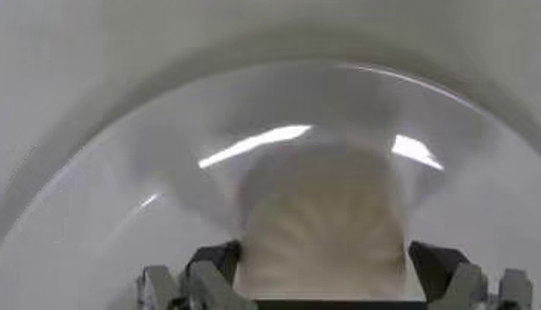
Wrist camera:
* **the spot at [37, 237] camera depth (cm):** 23.0
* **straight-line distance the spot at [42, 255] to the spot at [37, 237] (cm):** 0.8
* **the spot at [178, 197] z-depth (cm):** 24.2
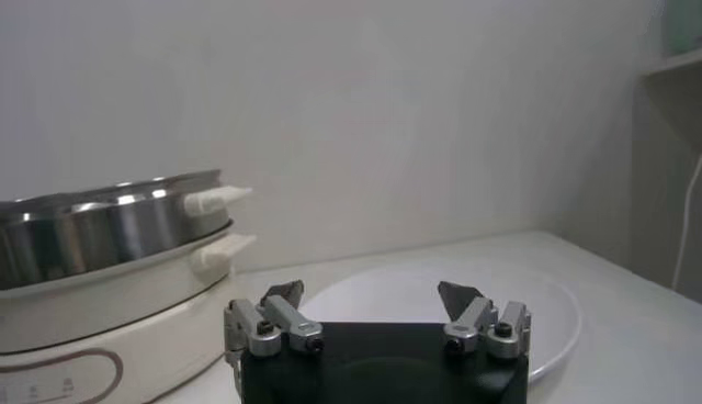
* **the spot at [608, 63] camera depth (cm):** 71.0
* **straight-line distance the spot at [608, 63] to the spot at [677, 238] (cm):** 41.1
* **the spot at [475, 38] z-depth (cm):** 70.2
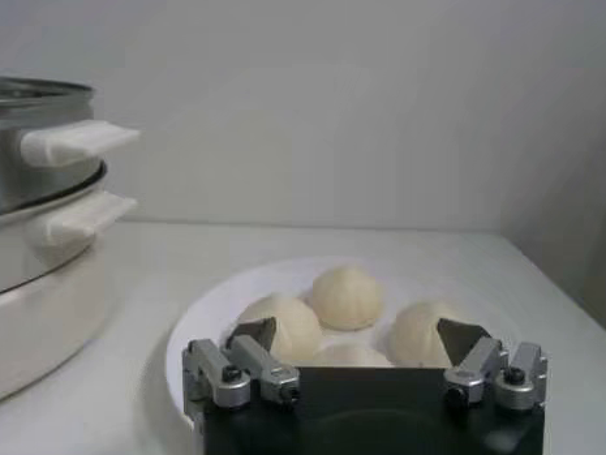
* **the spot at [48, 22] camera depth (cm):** 62.1
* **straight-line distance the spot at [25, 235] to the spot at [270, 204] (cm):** 42.1
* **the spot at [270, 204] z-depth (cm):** 71.6
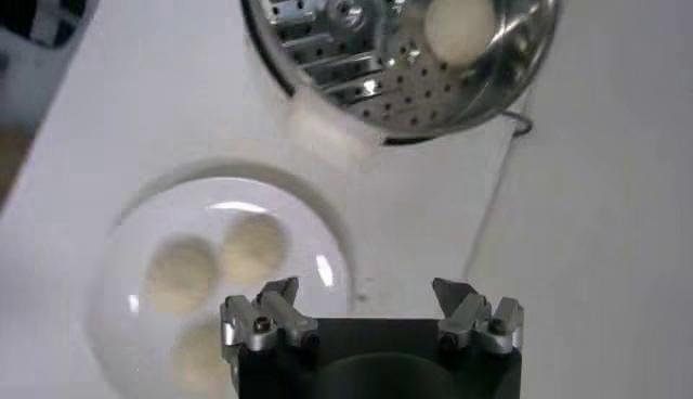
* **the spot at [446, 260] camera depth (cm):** 56.5
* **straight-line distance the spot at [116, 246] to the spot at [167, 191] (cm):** 8.6
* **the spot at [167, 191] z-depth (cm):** 42.6
